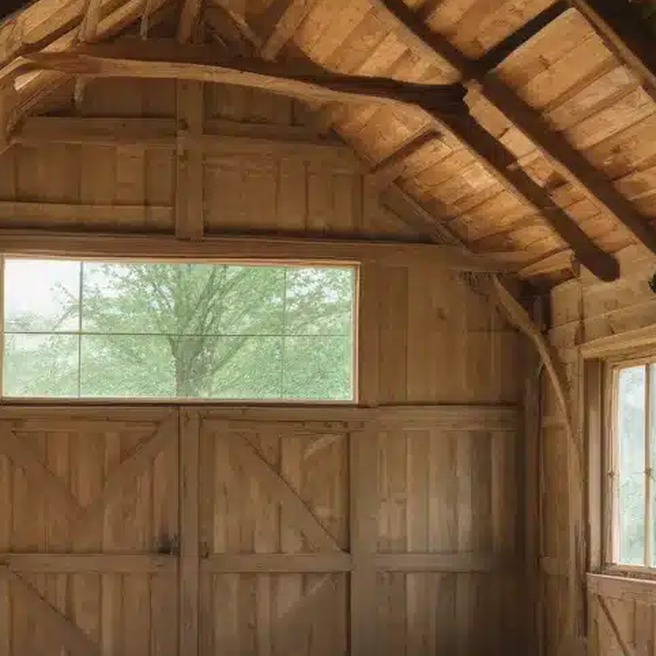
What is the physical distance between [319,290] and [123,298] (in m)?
1.48

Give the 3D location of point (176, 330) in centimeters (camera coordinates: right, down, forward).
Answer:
(-114, 2, 1023)

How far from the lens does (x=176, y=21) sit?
10.1 metres

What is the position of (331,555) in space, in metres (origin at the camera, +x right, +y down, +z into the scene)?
(0.03, 1.69, 10.04)

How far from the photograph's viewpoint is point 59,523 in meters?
9.63

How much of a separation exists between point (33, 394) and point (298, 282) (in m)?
2.16

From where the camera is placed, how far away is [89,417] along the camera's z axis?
9733mm

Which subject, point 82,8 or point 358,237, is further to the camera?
point 358,237

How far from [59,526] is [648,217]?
455 centimetres

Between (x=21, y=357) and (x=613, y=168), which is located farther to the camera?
(x=21, y=357)

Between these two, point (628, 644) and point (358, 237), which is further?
point (358, 237)

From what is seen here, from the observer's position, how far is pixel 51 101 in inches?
387

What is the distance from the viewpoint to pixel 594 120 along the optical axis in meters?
7.81

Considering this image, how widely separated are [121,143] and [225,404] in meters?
2.04

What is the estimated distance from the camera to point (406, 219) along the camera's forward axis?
10381 mm

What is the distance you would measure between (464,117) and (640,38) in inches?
79.9

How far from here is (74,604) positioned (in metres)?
9.61

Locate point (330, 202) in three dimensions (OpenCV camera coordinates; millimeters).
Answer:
(12, -930, 10318)

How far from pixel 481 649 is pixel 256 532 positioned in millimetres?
1943

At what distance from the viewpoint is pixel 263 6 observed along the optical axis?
9.31 metres

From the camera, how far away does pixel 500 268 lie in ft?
33.8
